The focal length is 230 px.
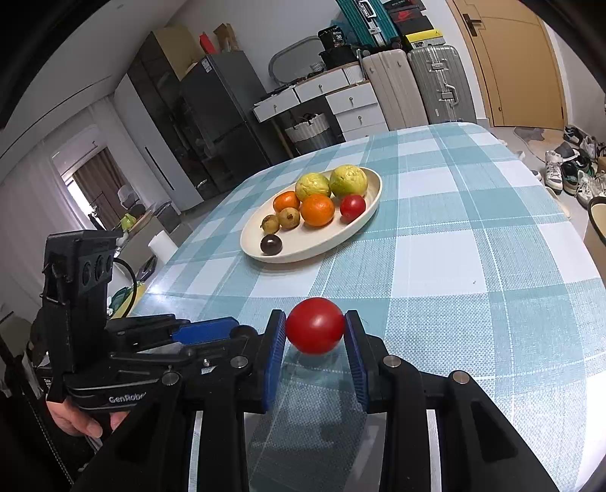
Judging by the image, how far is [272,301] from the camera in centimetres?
22.6

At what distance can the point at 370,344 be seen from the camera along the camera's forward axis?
8.9 centimetres

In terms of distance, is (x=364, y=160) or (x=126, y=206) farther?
(x=126, y=206)

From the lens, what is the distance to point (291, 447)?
0.115 meters

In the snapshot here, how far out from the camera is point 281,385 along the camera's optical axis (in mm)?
155

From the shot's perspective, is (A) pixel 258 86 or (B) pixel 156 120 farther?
(B) pixel 156 120

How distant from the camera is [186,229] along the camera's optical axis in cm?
169.8

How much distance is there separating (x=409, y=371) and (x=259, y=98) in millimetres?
2456

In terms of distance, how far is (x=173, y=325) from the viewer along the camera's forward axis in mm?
174

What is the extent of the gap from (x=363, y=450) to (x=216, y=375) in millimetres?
99

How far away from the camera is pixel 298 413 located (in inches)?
5.25

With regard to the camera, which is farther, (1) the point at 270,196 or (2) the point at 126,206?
(2) the point at 126,206

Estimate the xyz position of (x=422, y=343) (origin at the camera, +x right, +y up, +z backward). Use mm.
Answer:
(71, -54, -135)

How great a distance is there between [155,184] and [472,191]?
3.880 meters

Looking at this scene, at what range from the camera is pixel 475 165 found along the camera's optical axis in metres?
0.251

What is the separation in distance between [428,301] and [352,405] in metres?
0.091

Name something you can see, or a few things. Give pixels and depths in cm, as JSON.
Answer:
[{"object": "tomato", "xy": [315, 330], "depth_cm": 11.2}]

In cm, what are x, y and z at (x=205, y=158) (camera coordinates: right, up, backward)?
(-127.6, 121.9, -232.5)
